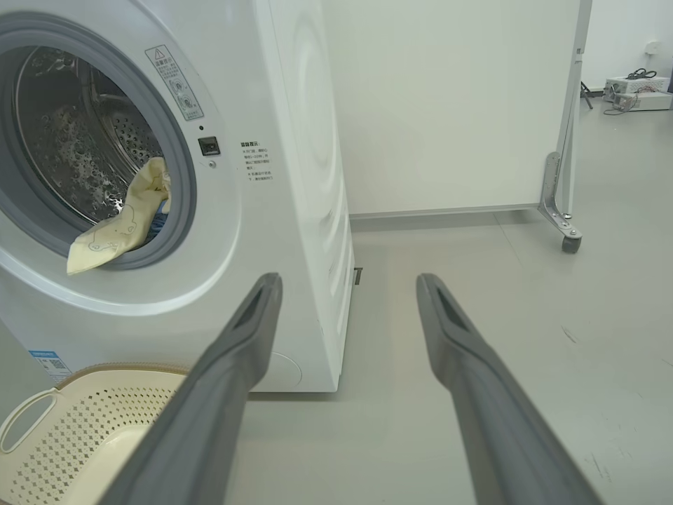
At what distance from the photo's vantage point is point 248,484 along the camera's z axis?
41.7 centimetres

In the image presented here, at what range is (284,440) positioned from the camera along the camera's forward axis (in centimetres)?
47.5

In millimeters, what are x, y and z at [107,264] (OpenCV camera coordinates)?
(-298, 15, 444)

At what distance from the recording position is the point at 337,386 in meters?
0.518

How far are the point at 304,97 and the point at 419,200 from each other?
0.572 m

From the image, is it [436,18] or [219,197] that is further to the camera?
[436,18]

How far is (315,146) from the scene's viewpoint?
1.582 feet

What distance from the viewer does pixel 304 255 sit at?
394 mm

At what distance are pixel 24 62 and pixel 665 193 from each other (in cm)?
147.6

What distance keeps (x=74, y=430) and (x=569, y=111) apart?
1111 millimetres

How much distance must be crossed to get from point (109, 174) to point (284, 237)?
1.353 ft

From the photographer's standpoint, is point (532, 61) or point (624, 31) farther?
point (624, 31)

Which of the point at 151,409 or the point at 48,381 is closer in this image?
the point at 151,409

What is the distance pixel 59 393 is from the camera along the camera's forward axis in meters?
0.455

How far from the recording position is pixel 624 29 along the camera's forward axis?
9.659ft

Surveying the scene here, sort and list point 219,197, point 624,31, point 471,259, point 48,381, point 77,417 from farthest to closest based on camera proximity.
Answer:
1. point 624,31
2. point 471,259
3. point 48,381
4. point 77,417
5. point 219,197

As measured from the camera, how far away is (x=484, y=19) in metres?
0.728

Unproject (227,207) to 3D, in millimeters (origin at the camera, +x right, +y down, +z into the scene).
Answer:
(-120, -49, 384)

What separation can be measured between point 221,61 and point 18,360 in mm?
810

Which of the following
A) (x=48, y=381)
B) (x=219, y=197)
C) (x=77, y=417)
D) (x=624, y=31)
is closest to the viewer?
(x=219, y=197)

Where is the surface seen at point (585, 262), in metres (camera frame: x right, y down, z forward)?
(0.556, 0.023, 0.770)

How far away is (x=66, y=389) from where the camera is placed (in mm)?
462

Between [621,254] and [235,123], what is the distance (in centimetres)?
87.0
